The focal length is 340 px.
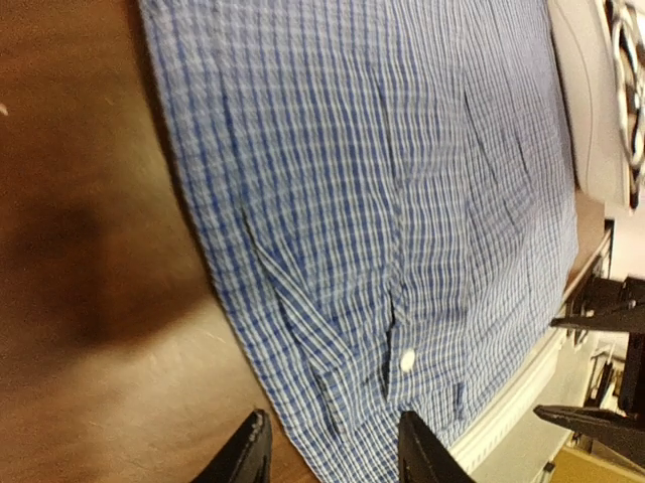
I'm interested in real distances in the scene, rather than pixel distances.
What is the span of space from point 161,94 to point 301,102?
61mm

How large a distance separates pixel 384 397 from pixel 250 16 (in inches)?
8.55

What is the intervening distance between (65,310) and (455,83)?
247 millimetres

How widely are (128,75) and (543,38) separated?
40.7 cm

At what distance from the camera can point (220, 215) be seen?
12.7cm

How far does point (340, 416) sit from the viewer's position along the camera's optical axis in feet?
0.56

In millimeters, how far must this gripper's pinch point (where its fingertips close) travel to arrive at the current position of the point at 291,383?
67

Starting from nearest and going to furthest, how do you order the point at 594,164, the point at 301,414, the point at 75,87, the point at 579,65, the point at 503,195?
the point at 75,87, the point at 301,414, the point at 503,195, the point at 579,65, the point at 594,164

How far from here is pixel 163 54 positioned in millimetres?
101

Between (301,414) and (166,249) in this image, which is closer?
(166,249)

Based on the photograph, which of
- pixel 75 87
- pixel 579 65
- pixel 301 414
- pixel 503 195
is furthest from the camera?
pixel 579 65

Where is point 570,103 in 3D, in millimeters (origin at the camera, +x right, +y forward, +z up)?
(293, 315, 182)

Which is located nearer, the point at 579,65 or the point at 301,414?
the point at 301,414

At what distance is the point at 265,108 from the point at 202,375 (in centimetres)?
11.9

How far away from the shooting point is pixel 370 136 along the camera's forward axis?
0.16 meters

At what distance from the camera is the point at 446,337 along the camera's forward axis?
222 mm

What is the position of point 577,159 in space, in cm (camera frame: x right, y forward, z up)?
(31.6, 34.4, 11.8)

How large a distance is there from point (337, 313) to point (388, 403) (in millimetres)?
82

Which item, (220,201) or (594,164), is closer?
(220,201)

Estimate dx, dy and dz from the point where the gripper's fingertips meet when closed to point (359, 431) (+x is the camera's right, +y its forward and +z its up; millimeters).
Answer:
(16, 94, -56)

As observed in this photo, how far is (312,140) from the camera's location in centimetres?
14.6

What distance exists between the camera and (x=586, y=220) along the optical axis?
41.7 centimetres

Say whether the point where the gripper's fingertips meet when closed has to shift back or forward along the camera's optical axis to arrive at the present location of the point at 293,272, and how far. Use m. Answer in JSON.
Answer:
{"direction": "forward", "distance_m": 0.057}

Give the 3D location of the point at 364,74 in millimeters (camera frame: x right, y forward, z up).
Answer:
(17, 155, 89)

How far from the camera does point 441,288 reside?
0.694ft

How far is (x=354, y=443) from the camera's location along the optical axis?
0.18m

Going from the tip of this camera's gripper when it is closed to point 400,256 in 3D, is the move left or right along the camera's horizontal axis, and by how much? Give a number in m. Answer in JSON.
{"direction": "right", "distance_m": 0.038}
